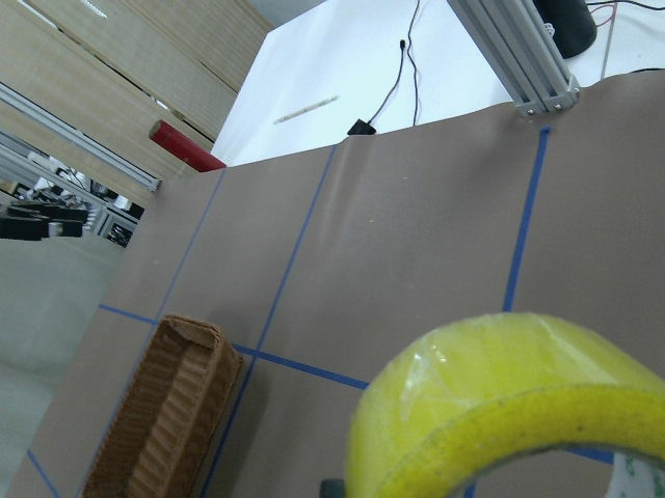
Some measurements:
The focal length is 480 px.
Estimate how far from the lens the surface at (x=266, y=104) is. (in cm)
around 144.1 centimetres
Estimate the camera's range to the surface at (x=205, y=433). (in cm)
around 71.4 centimetres
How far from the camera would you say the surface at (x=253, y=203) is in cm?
around 100.0 centimetres
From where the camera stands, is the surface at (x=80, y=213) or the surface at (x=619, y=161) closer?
the surface at (x=619, y=161)
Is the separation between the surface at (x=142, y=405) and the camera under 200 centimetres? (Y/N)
Y
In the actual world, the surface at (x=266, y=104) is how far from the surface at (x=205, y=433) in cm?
around 101.5 centimetres
